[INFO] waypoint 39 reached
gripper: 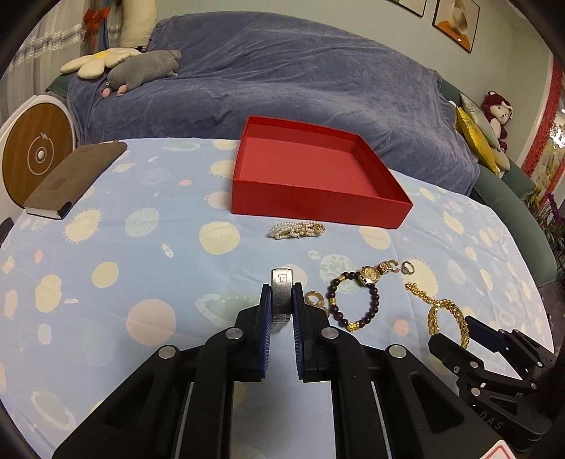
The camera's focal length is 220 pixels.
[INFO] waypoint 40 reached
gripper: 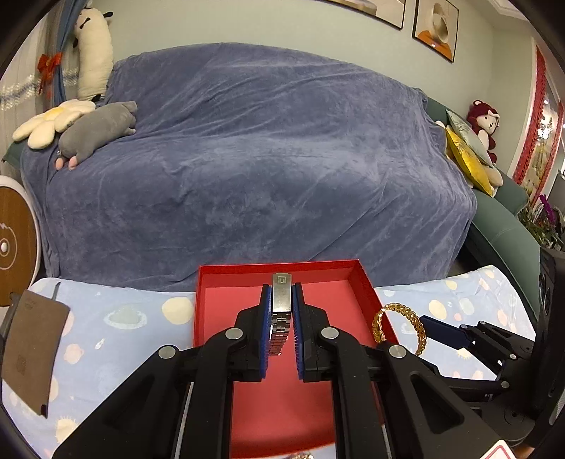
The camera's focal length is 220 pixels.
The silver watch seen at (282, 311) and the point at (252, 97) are 100 centimetres apart.
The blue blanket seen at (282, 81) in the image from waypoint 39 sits 90 centimetres from the camera.
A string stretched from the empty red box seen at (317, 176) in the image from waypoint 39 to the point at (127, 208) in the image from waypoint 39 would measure 29 centimetres.
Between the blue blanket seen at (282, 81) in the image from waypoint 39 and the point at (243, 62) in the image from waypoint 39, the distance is 25 centimetres.
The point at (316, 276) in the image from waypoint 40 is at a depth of 33 centimetres.
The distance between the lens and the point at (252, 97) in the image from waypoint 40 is 84 centimetres.
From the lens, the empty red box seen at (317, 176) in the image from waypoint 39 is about 35 centimetres away.
